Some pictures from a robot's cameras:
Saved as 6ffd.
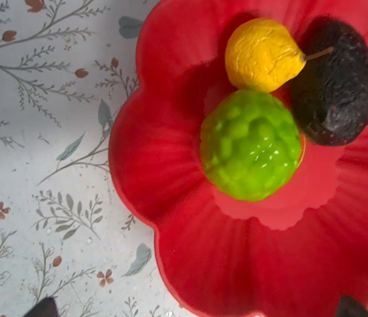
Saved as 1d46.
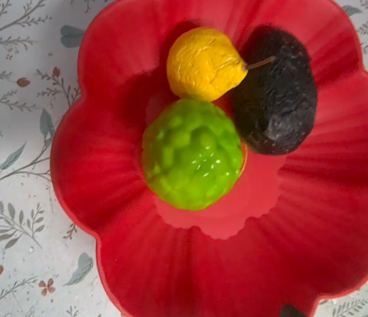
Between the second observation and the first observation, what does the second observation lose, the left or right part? Left
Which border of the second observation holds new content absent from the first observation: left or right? Right
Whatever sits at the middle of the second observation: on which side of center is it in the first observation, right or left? Right
